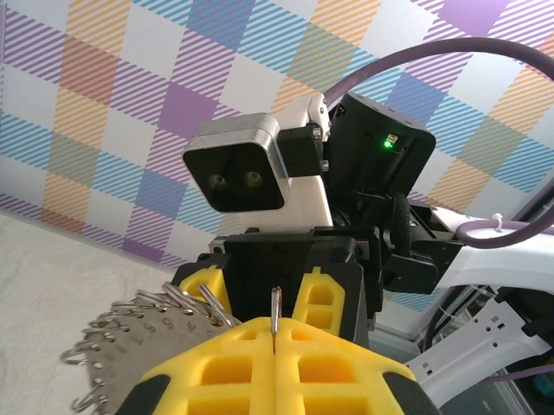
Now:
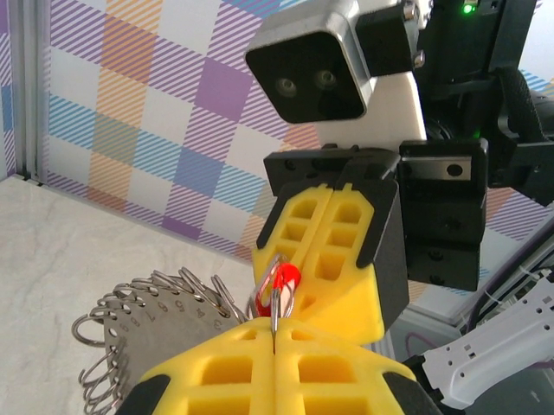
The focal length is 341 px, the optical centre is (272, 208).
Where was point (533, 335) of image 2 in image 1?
[483, 351]
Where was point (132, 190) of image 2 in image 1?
[90, 212]
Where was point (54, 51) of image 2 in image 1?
[8, 69]
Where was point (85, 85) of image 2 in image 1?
[41, 104]
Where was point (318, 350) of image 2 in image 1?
on the gripper
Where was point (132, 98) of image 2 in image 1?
[93, 119]
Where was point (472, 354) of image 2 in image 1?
[429, 372]
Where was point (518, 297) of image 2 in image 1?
[470, 311]
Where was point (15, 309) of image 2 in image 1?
out of view
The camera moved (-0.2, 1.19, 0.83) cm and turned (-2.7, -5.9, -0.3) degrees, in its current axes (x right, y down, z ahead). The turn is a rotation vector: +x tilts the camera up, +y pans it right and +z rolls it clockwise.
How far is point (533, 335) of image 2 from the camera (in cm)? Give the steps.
Same point in image 1: (483, 351)
Lens distortion: small
Without the rotation = (483, 351) rotated by (2.7, 5.9, 0.3) degrees = (529, 343)
Parallax in y = 343 - 335 = 8 px, too small to triangulate
Depth by eye ≈ 37.5 cm
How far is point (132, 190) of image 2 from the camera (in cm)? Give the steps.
Same point in image 1: (90, 212)
Lens distortion: small
Without the rotation = (90, 212) rotated by (2.7, 5.9, 0.3) degrees = (133, 195)
Parallax in y = 195 - 190 = 5 px, too small to triangulate
Depth by eye ≈ 73.2 cm
